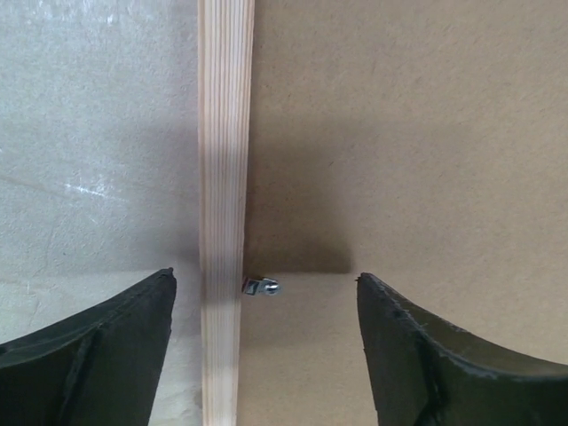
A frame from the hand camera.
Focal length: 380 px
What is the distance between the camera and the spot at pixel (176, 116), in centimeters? 13.3
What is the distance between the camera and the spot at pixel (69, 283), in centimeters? 15.6
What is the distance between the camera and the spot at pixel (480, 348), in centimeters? 7.8
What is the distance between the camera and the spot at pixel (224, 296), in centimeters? 16.5
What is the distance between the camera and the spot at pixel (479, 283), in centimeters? 18.6
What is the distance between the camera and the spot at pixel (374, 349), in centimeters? 12.0
